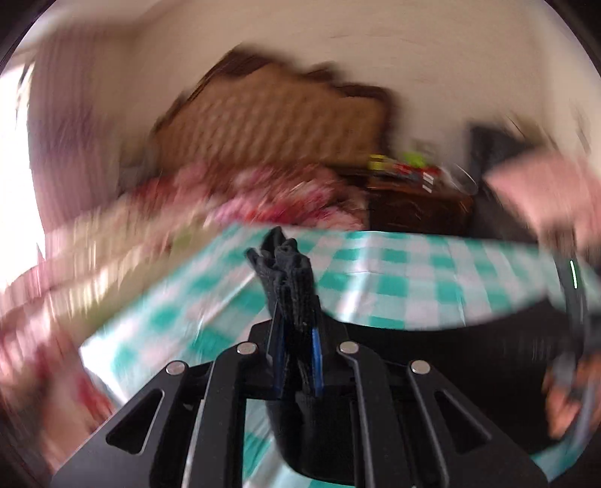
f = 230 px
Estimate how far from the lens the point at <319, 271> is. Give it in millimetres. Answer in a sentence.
Seen from the camera, the point at <319, 271> lies at a depth of 445 mm.
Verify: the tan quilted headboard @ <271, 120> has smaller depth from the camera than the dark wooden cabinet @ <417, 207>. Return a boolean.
false
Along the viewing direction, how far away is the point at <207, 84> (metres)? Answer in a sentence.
Measured from the camera, the point at <207, 84> is 1.396 m away.
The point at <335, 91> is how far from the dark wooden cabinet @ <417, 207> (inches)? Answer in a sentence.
The Euclidean distance from the dark wooden cabinet @ <417, 207> to the point at <335, 91> measures 34.2 in.
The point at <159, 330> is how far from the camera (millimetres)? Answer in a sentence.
The point at <159, 330> sits 284 mm from the camera.
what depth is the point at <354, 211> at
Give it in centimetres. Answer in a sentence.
The estimated depth of the point at <354, 211> from the camera is 106.4 cm.
